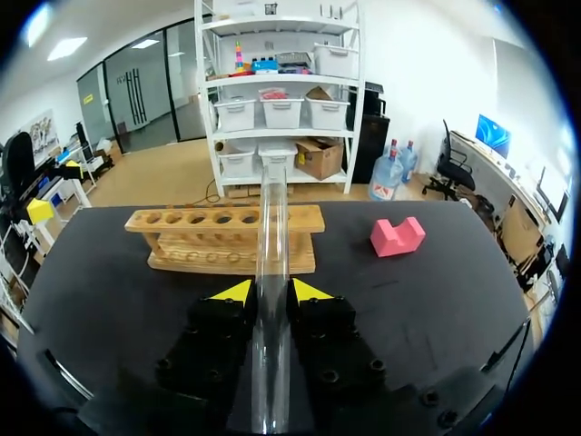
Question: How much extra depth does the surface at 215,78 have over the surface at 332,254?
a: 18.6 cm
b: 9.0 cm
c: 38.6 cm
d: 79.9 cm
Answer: d: 79.9 cm

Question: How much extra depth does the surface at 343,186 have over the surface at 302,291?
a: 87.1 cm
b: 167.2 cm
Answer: b: 167.2 cm

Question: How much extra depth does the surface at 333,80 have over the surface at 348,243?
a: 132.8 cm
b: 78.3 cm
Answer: b: 78.3 cm

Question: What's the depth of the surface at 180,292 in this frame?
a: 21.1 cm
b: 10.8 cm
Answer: a: 21.1 cm

